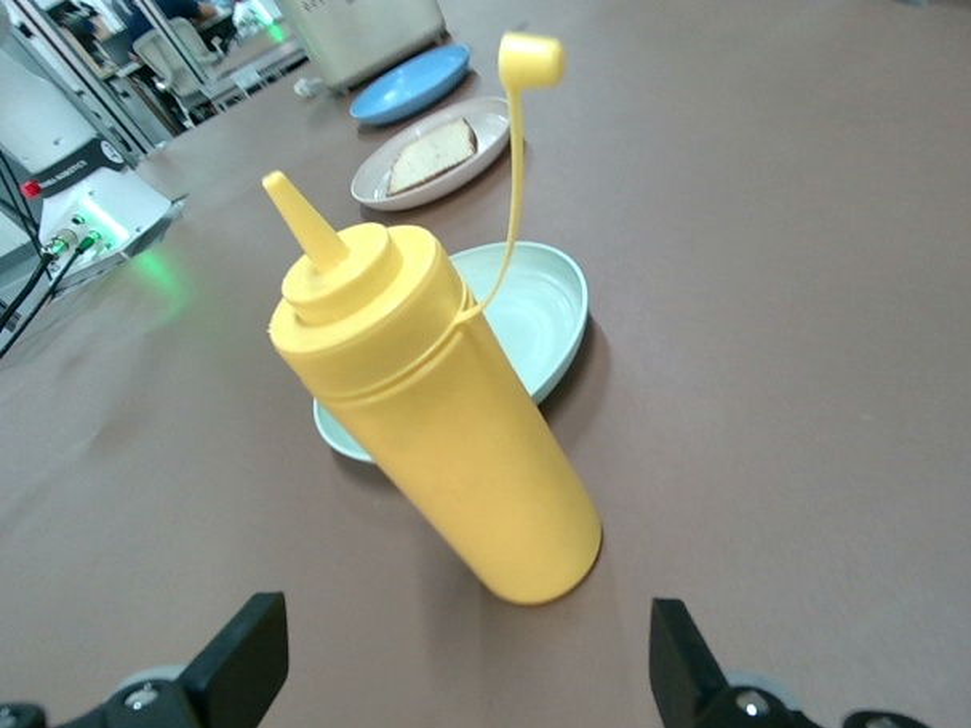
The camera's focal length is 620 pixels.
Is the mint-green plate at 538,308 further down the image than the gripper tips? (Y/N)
N.
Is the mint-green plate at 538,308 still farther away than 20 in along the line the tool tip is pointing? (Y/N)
N
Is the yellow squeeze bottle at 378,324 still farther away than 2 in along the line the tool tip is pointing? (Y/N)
N
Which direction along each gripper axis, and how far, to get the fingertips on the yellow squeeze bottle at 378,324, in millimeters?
Using the gripper's own axes, the move from the fingertips to the yellow squeeze bottle at 378,324 is 28 mm to the left, 76 mm up and 21 mm forward.
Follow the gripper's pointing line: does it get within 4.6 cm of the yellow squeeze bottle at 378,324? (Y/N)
N
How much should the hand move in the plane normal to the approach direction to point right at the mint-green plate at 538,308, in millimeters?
The sideways and vertical offset from the gripper's axis to the mint-green plate at 538,308 is 28 mm to the right and 82 mm up.
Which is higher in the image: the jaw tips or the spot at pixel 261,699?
The jaw tips are higher in the image.
